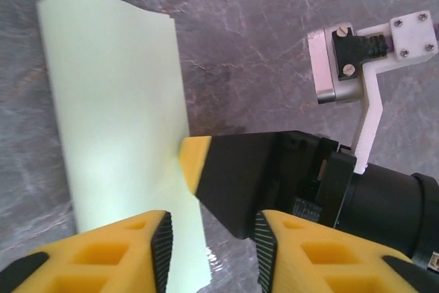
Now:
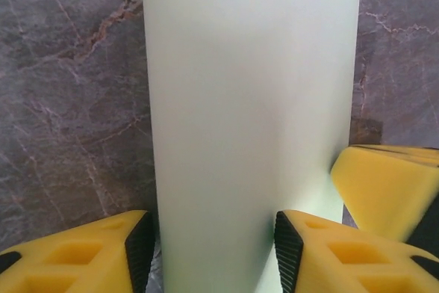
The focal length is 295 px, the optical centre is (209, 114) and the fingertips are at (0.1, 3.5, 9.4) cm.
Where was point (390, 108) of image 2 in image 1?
[216, 113]
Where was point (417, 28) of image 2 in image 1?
[224, 65]
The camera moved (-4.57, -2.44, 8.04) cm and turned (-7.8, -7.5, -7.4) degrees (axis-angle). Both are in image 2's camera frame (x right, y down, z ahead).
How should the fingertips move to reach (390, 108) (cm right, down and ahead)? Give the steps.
Same point in image 1: (216, 113)
Lens distortion: small
Without the rotation = (216, 113) rotated by (7.8, 7.5, 7.4) degrees = (258, 76)
Disparity in x = 258 - 390 = -132 px
Pixels from centre = 258 - 209 = 49 px
Depth = (focal length * move right - pixels from centre * move ahead) / disparity = (295 * (-4.57) - 49 * 8.04) / (-132) = (-1348.15 - 393.96) / (-132) = -1742.11 / (-132) = 13.2 cm
Right of the camera = (x - centre x) * depth / focal length = (390 - 209) * 13.2 / 295 = 8.1 cm
Down from the camera = (y - centre y) * depth / focal length = (108 - 114) * 13.2 / 295 = -0.3 cm
From the fingertips = (right, down, depth) - fingertips = (8.1, -0.3, 13.2) - (0.1, 3.5, 9.4) = (8.0, -3.8, 3.8) cm
Between the fingers? no
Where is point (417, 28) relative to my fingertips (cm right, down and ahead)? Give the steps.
Same point in image 1: (224, 65)
Lens distortion: small
Without the rotation = (224, 65) rotated by (7.8, 7.5, 7.4) degrees = (274, 26)
Disparity in x = 274 - 417 = -143 px
Pixels from centre = 274 - 209 = 65 px
Depth = (focal length * move right - pixels from centre * move ahead) / disparity = (295 * (-4.57) - 65 * 8.04) / (-143) = (-1348.15 - 522.6) / (-143) = -1870.75 / (-143) = 13.1 cm
Right of the camera ~ 9.4 cm
Down from the camera ~ -3.9 cm
From the fingertips = (right, down, depth) - fingertips = (9.4, -3.9, 13.1) - (0.1, 3.5, 9.4) = (9.3, -7.4, 3.7) cm
Between the fingers? no
